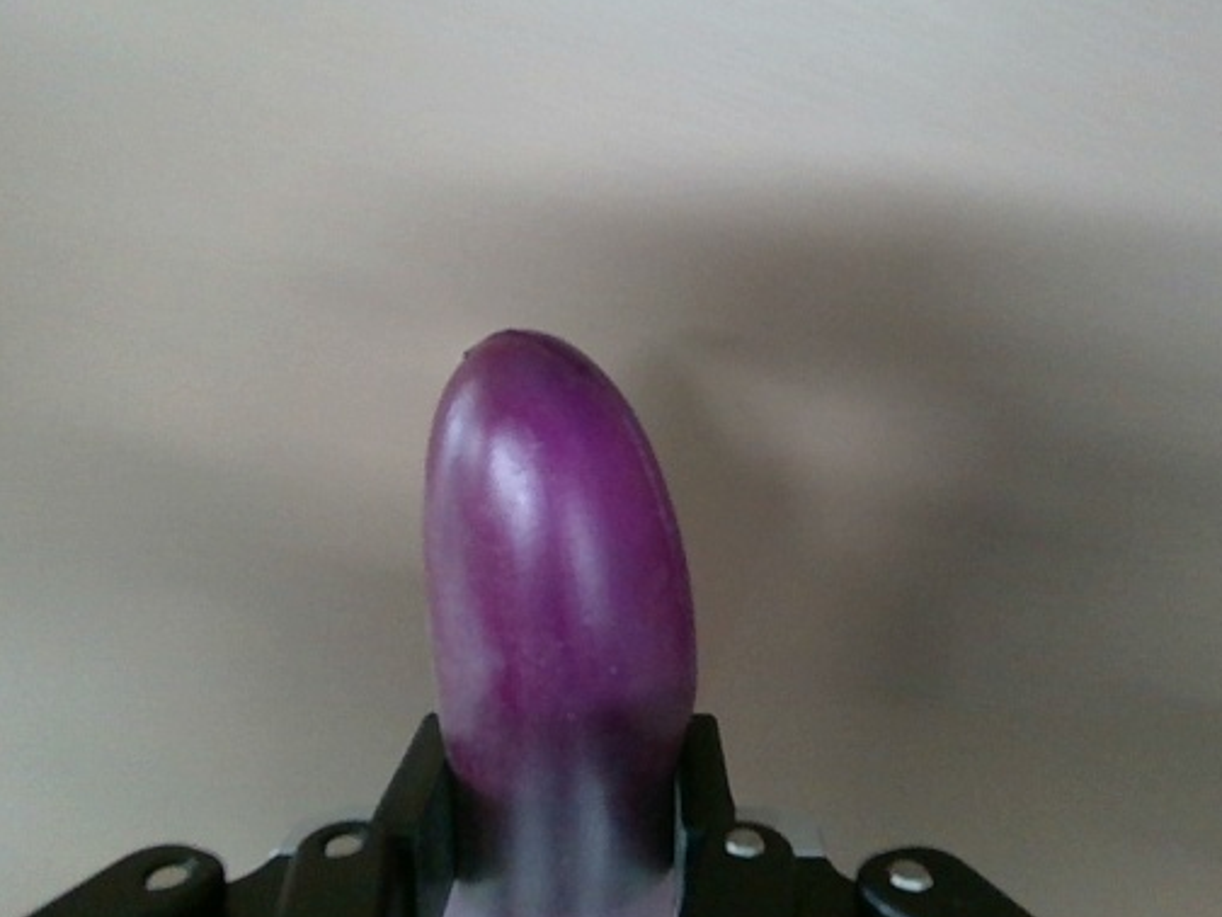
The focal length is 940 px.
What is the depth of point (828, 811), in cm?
22.2
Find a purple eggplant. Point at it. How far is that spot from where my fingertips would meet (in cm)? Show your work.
Where the fingertips would meet: at (566, 768), depth ~ 16.4 cm
Purple eggplant: at (561, 607), depth ~ 12.1 cm
Ahead = object depth - fingertip depth = 12.1 - 16.4 = -4.3 cm
Right of the fingertips ~ 0.2 cm
Down from the fingertips ~ -3.7 cm
Straight-line distance = sqrt(ahead**2 + right**2 + down**2) = sqrt((-4.3)**2 + 0.2**2 + (-3.7)**2) = 5.7 cm
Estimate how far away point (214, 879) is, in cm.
11.0
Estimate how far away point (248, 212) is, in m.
0.204
